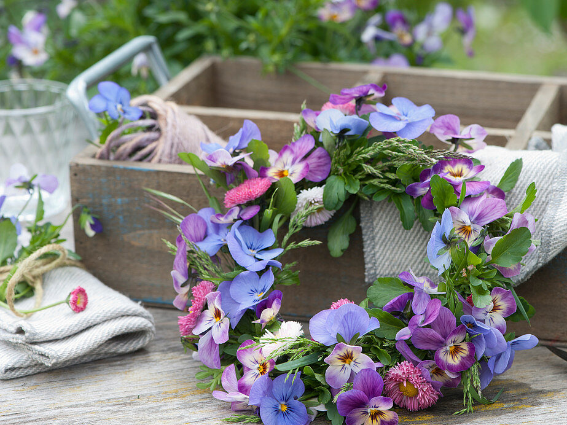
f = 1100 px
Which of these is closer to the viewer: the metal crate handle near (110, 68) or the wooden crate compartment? The wooden crate compartment
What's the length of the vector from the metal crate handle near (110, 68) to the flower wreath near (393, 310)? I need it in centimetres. 33.8 cm
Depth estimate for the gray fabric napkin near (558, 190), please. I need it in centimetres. 65.2 cm
